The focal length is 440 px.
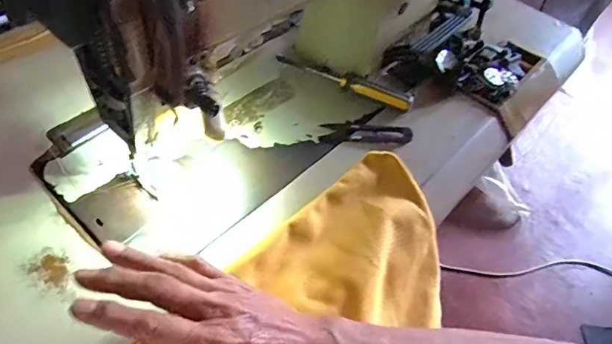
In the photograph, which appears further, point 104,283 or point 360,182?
point 360,182

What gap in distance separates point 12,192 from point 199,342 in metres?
0.259

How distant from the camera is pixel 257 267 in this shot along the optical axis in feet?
1.150

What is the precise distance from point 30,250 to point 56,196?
5.5 centimetres

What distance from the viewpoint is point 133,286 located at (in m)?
0.268

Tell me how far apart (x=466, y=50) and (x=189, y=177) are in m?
0.400

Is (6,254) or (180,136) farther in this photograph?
(180,136)

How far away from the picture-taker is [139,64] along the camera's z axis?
0.879 feet

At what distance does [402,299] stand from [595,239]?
1.290 m

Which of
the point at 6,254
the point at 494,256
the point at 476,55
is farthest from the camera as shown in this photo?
the point at 494,256

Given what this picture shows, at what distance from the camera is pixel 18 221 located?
0.379 metres

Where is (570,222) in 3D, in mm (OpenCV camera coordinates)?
(841, 162, 1422)

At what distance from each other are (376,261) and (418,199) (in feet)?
0.268

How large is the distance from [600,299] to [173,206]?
1345mm

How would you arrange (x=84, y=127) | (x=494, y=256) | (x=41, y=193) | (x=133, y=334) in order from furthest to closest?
(x=494, y=256) → (x=84, y=127) → (x=41, y=193) → (x=133, y=334)

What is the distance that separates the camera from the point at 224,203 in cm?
42.6

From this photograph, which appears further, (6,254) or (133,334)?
(6,254)

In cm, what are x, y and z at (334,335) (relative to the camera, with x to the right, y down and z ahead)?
(2.0, 11.6, 30.9)

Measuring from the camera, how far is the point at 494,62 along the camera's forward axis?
0.567m

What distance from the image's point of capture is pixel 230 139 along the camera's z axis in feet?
1.526

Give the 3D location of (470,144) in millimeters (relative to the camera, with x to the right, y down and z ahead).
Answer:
(195, -33, 529)

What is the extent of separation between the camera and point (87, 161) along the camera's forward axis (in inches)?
16.65

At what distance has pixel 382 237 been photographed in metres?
0.403
